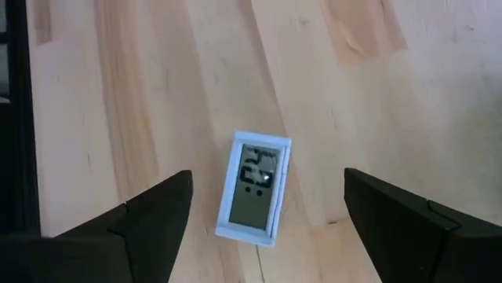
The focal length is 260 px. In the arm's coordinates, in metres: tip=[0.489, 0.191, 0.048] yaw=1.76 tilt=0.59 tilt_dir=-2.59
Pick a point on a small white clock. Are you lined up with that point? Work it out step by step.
Small white clock: at (254, 196)
Spot straight below the gripper: (284, 183)
Error right in the image ≈ -0.018 m
Error up in the image ≈ -0.007 m
Image right, in the arm's axes = (cos(yaw), sin(yaw)) = (cos(1.76), sin(1.76)) = (-0.188, 0.982)
Image up, in the arm's axes = (-sin(yaw), cos(yaw)) = (-0.982, -0.188)
Move = error right × image right + error up × image up = -0.018 × (-0.188, 0.982) + (-0.007) × (-0.982, -0.188) = (0.010, -0.016) m
Goal = tip + move = (0.489, 0.191) + (0.010, -0.016) = (0.499, 0.175) m
Length of the move = √(0.010² + (-0.016)²) = 0.019 m
Lined up (within 0.02 m)? 0.019 < 0.02, so yes
